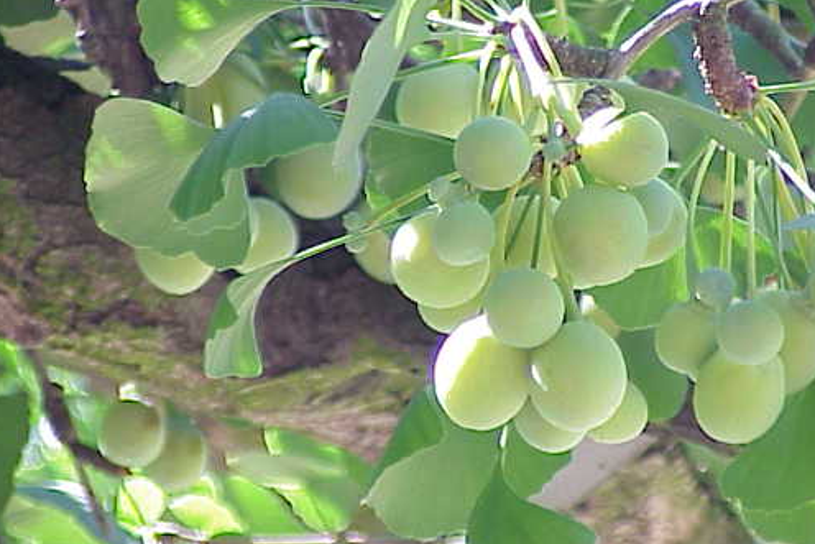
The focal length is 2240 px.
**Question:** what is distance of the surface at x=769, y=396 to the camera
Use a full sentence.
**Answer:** Along the camera's viewing axis, the surface at x=769, y=396 is 0.513 meters out.

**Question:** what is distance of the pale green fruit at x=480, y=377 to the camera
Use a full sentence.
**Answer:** Along the camera's viewing axis, the pale green fruit at x=480, y=377 is 0.497 meters out.

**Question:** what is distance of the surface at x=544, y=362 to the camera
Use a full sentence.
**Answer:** Along the camera's viewing axis, the surface at x=544, y=362 is 0.494 meters out.

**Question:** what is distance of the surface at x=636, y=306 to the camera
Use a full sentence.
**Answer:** Along the camera's viewing axis, the surface at x=636, y=306 is 0.583 meters out.

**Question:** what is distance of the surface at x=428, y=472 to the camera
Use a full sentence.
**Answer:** Along the camera's viewing axis, the surface at x=428, y=472 is 0.587 meters out.

